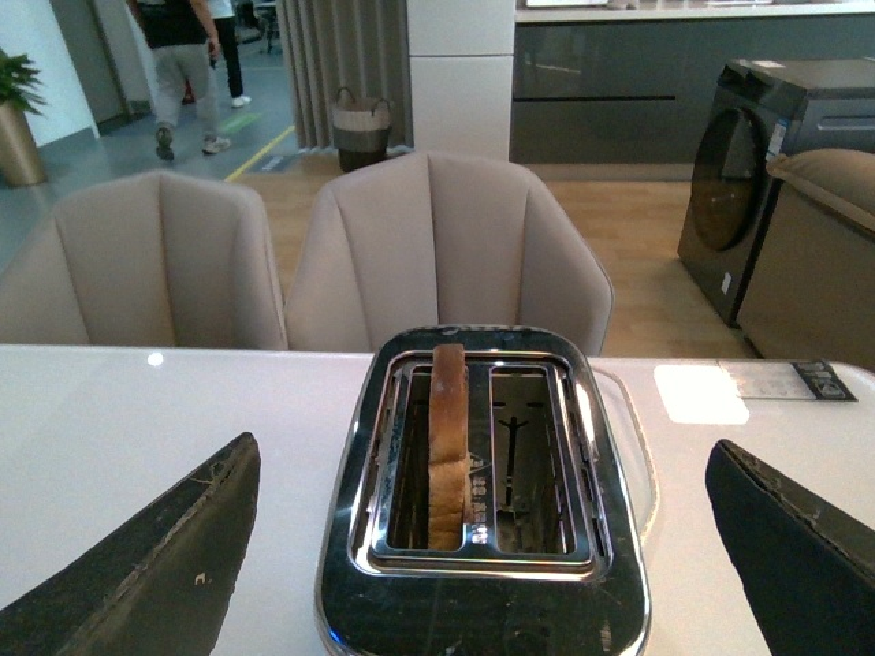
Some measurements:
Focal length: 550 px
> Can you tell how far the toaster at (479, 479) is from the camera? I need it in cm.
28.7 centimeters.
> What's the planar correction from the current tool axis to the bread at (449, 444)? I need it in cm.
Left 0.3 centimeters / down 11.4 centimeters.
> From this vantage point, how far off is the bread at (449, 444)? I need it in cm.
27.2 centimeters.
